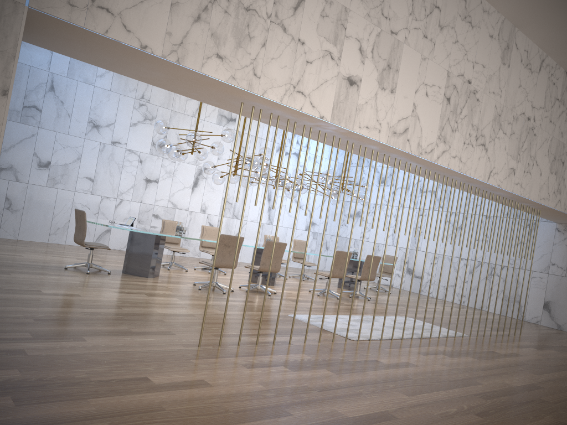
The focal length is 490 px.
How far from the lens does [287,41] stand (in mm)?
4819

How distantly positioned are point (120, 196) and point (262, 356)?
8.35 m

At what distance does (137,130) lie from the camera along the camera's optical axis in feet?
40.0

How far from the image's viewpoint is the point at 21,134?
1056 cm

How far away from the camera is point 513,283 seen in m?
12.4

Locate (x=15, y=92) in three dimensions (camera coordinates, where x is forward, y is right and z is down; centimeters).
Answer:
(1041, -568, -254)

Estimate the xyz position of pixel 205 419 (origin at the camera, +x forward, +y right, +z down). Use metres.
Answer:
(3.17, -0.50, 1.34)

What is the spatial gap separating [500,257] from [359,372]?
927 centimetres

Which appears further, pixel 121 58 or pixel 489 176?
pixel 489 176

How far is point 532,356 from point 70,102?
412 inches

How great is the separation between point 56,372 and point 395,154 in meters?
4.75

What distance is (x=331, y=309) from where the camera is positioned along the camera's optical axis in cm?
861

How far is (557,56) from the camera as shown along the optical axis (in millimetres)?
8496

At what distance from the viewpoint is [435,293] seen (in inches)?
552

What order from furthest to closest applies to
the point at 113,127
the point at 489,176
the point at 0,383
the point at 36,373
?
1. the point at 113,127
2. the point at 489,176
3. the point at 36,373
4. the point at 0,383

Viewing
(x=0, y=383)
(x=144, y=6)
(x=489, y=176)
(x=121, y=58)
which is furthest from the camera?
(x=489, y=176)

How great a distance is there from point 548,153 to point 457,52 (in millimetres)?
3424

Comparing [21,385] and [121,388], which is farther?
[121,388]

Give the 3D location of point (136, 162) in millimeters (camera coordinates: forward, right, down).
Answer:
(12254, -3669, -1250)

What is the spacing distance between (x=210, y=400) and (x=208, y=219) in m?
10.4

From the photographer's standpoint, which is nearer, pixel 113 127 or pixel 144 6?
pixel 144 6

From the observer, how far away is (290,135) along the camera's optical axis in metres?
15.4

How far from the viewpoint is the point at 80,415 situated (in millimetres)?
2921
